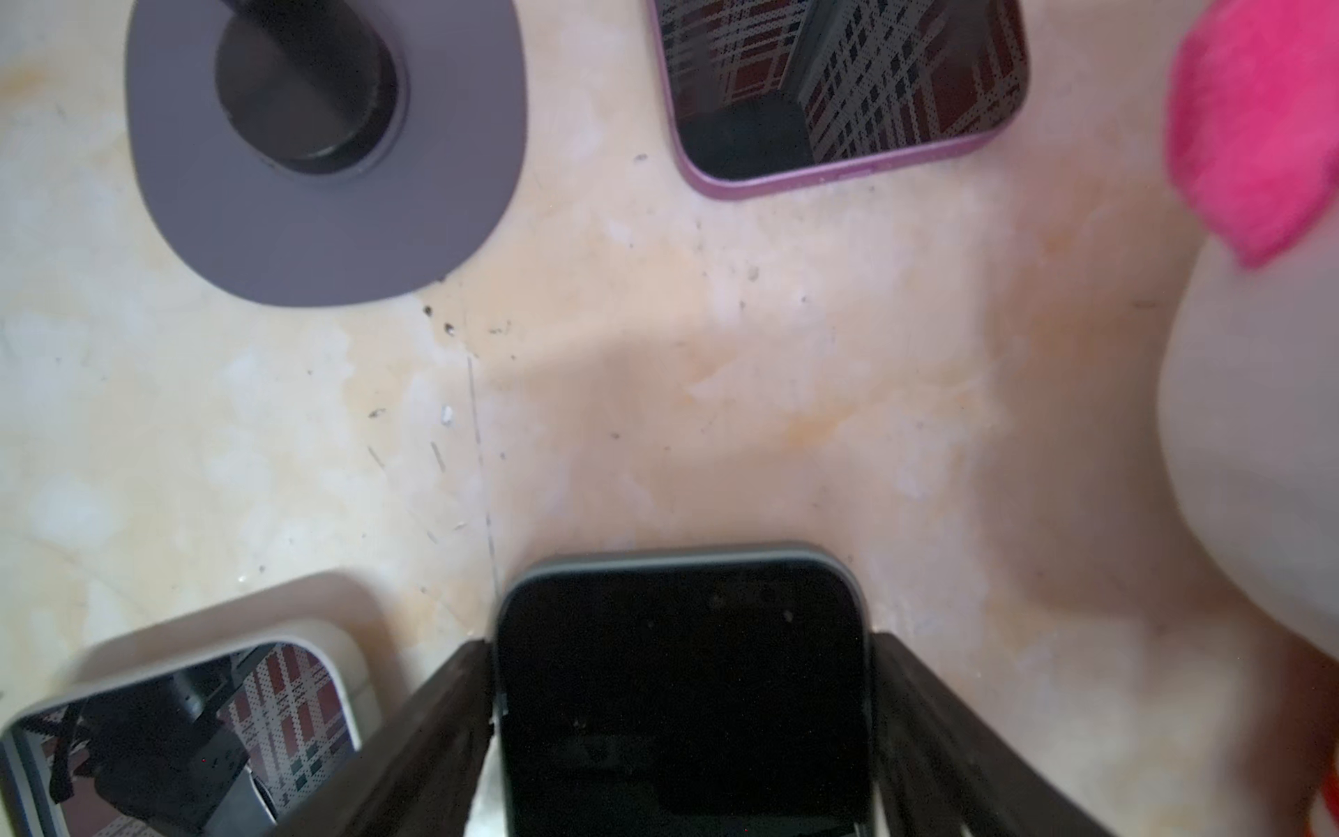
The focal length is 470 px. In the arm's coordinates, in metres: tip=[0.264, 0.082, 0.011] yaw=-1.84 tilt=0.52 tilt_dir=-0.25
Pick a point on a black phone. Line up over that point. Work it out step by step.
Black phone: at (682, 696)
Spot straight below the gripper: (677, 679)
Gap right in the image ≈ 0.001 m
Gap up in the image ≈ -0.001 m
Image right, in the arm's axes = (cos(yaw), sin(yaw)) = (cos(-1.84), sin(-1.84)) = (-0.266, -0.964)
Image up, in the arm's axes = (-sin(yaw), cos(yaw)) = (0.964, -0.266)
Move = gap right · image right + gap up · image up = 0.001 · (-0.266, -0.964) + (-0.001) · (0.964, -0.266) = (-0.001, -0.001) m
Target = tip + move = (0.264, 0.082) + (-0.001, -0.001) = (0.263, 0.081) m
Distance to move = √((-0.001)² + (-0.001)²) = 0.001 m
Lined up already (within 0.02 m)? 0.001 < 0.02, so yes
